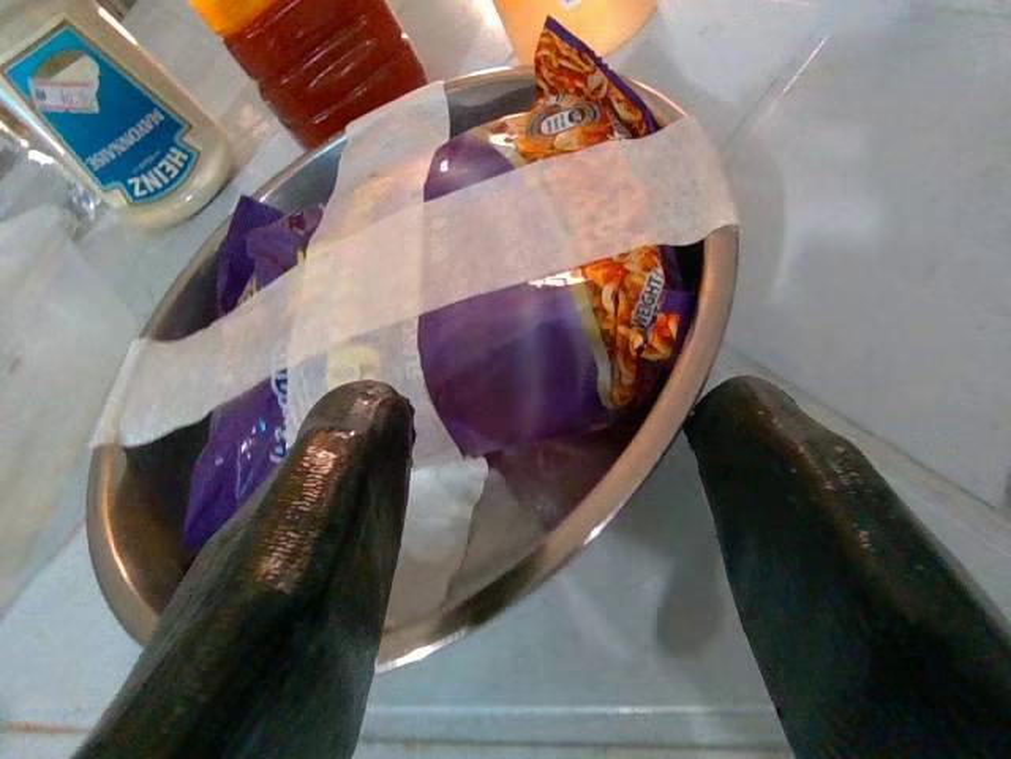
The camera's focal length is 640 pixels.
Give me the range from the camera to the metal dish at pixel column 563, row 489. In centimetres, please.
I'd estimate 12.4 cm.
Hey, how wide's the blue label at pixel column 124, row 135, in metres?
The blue label at pixel column 124, row 135: about 0.039 m.
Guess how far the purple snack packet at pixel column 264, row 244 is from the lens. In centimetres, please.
About 17.7 cm from the camera.
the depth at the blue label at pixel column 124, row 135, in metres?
Maybe 0.261 m.
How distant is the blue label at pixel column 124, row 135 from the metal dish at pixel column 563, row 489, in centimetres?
approx 24.9 cm
